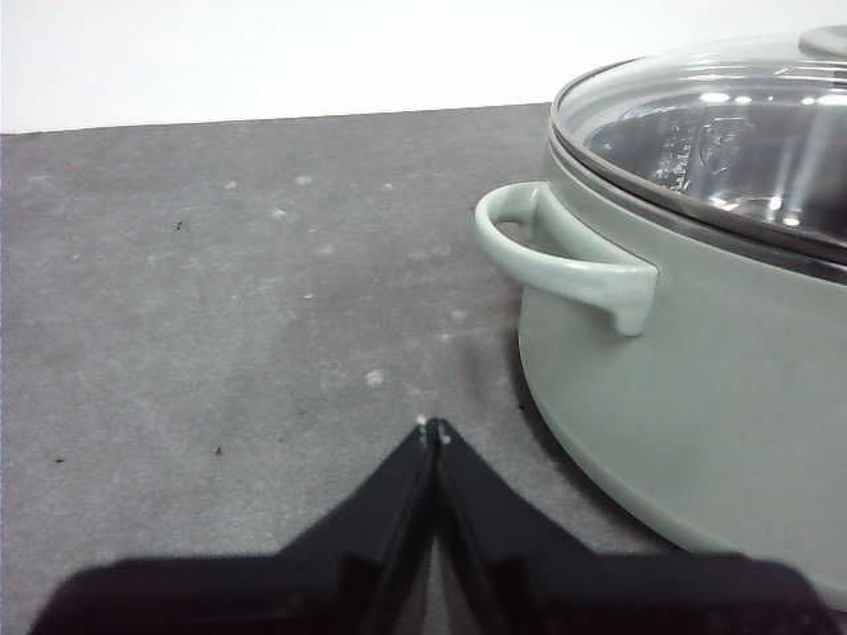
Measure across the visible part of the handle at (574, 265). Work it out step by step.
Actual span: about 7.1 cm
Endpoints: (484, 197), (645, 319)
Apparent span = sqrt((645 - 484)^2 + (319 - 197)^2) = 202 px
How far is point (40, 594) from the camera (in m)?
0.224
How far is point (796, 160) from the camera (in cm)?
32.4
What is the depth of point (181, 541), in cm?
24.2
